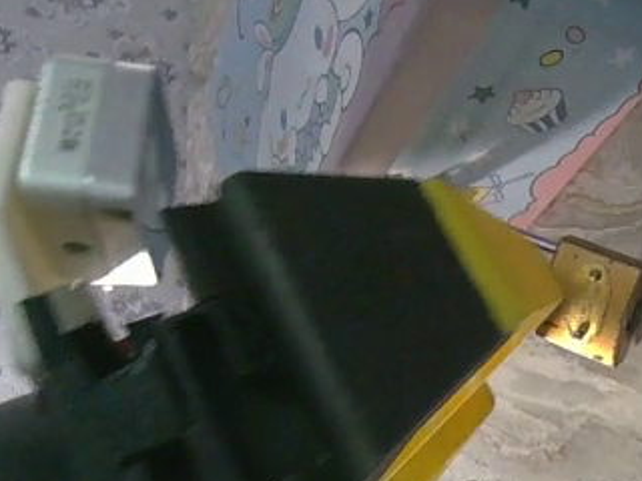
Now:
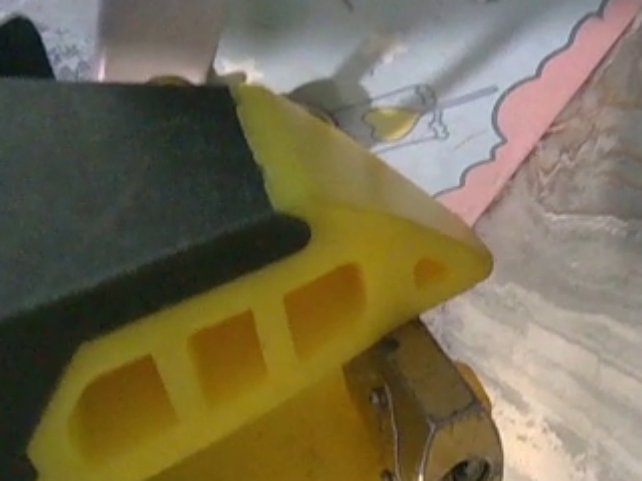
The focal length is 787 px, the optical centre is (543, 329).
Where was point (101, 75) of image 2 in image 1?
[339, 173]
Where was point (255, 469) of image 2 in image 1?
hidden
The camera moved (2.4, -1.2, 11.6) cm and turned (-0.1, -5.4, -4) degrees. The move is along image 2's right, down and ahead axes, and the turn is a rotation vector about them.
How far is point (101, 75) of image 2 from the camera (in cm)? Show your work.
Match in image 1: (339, 173)
Lens distortion: small
With the camera's turn undone = (339, 173) rotated by (0.1, 5.4, 4) degrees = (427, 164)
Shift in x = 427 - 101 = 326 px
Pixels from centre = 427 - 543 = -116 px
Depth = (focal length * move right - pixels from centre * move ahead) / shift = (787 * 2.4 - (-116) * 11.6) / 326 = (1888.8 - (-1345.6)) / 326 = 3234.4 / 326 = 9.9 cm
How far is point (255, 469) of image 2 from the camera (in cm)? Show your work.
Match in image 1: hidden, so can't triangulate
Estimated depth: about 11.0 cm
